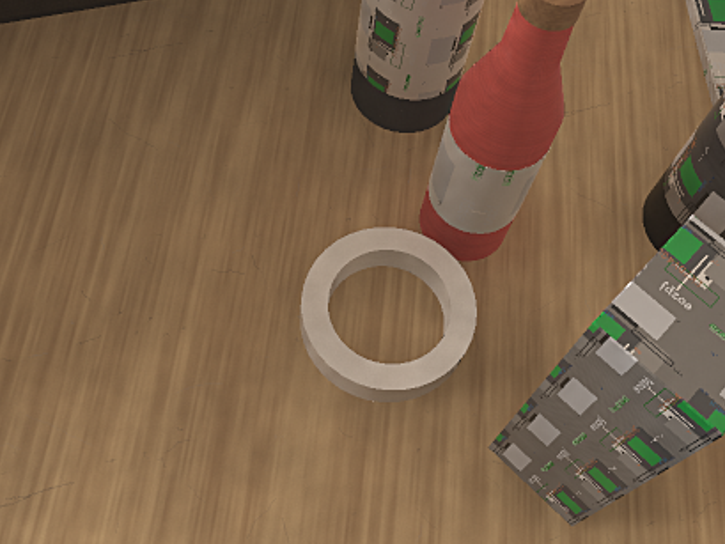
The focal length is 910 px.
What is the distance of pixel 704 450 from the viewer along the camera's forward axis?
562 mm

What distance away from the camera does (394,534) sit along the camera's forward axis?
0.524m

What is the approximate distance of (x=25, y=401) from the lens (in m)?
0.537

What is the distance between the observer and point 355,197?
0.616 metres

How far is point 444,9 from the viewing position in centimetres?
52.6

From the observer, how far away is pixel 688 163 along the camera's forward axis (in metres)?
0.557

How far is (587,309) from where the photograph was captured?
59.6 centimetres

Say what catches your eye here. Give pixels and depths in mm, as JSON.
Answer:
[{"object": "box", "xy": [653, 374], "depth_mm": 362}, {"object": "bottle", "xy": [504, 117], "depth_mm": 466}]

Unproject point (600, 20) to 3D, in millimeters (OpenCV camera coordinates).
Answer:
(186, -197, 704)

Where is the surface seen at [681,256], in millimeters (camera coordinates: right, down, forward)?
(137, -7, 387)

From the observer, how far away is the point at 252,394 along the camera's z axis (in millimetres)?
551
